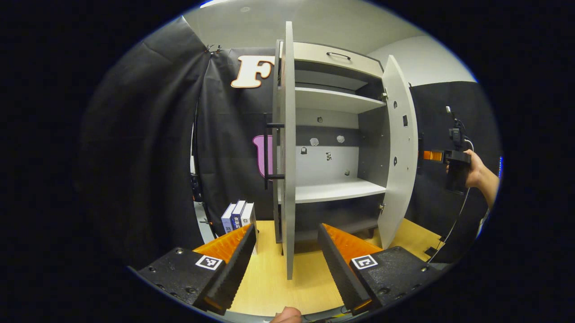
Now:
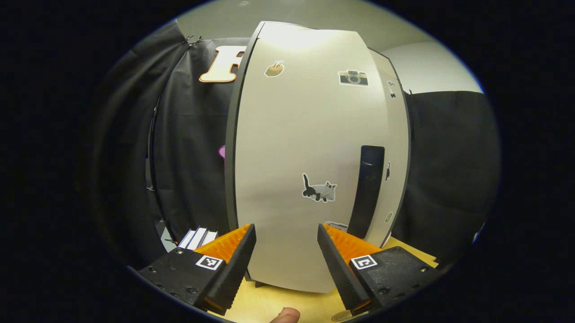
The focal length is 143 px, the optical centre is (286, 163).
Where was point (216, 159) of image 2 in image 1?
[250, 148]
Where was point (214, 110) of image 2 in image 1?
[246, 109]
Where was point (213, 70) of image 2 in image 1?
[241, 77]
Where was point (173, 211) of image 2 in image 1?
[212, 192]
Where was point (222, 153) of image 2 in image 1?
[256, 142]
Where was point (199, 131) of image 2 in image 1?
[235, 126]
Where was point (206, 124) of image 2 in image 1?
[241, 121]
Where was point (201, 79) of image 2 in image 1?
[232, 85]
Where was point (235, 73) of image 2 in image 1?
[259, 79]
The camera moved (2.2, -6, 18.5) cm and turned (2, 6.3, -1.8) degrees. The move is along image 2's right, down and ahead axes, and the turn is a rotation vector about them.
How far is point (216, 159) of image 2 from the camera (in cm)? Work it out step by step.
Match in image 1: (250, 148)
Lens distortion: too large to triangulate
Depth: about 56.1 cm
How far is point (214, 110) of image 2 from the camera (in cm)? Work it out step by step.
Match in image 1: (246, 109)
Lens distortion: too large to triangulate
Depth: about 52.5 cm
